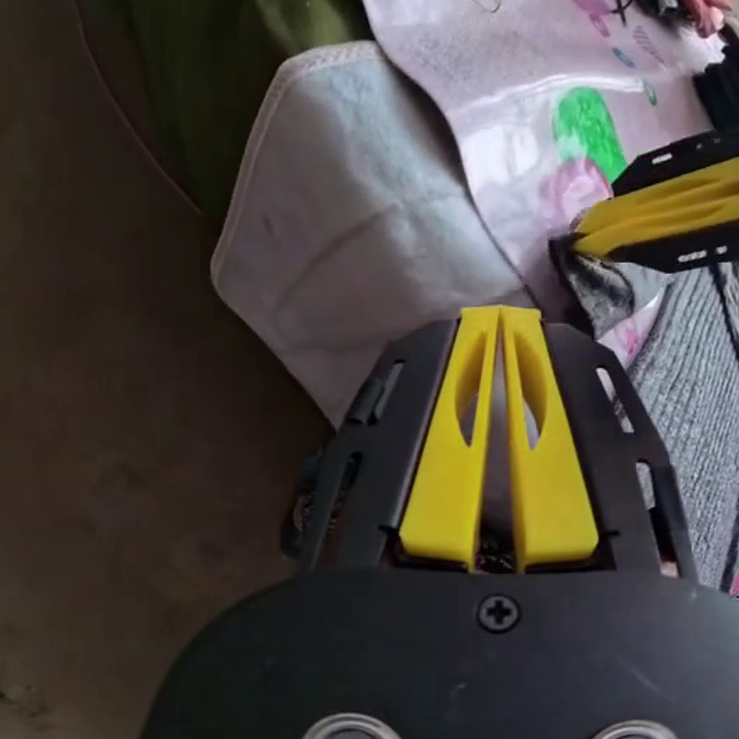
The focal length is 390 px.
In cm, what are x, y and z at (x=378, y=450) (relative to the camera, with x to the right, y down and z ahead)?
(0.1, 1.7, 8.3)

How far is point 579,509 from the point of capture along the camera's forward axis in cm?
6.4

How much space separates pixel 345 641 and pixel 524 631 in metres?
0.025

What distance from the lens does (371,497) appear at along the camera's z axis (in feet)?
0.246

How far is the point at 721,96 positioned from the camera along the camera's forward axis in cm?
43.5

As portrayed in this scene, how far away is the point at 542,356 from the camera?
3.72 inches

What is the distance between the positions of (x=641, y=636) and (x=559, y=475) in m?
0.035

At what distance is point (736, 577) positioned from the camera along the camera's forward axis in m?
0.467

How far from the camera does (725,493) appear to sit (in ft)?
1.361

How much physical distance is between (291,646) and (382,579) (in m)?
0.018

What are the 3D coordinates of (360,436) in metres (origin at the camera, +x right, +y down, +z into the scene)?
(-0.002, 0.015, 0.086)

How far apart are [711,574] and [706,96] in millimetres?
927

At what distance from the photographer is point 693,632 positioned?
3.6 centimetres

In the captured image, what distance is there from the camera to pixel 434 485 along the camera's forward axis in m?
0.075

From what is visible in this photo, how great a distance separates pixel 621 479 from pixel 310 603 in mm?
60

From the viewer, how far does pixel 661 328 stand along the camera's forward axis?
0.356m

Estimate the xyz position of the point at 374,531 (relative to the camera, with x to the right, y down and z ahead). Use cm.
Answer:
(0.0, 2.9, 7.0)
